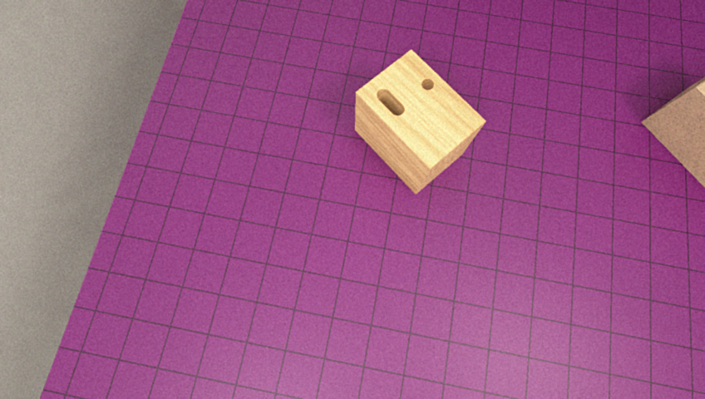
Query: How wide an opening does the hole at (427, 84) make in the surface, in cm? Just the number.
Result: 0.7
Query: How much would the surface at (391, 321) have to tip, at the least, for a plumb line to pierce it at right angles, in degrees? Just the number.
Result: 0
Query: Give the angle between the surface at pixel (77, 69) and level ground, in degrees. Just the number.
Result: 90
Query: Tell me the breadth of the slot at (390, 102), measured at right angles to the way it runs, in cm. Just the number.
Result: 0.8
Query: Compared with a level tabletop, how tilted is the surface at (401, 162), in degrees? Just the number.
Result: 90
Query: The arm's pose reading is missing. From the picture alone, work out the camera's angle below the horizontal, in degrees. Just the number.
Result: 75
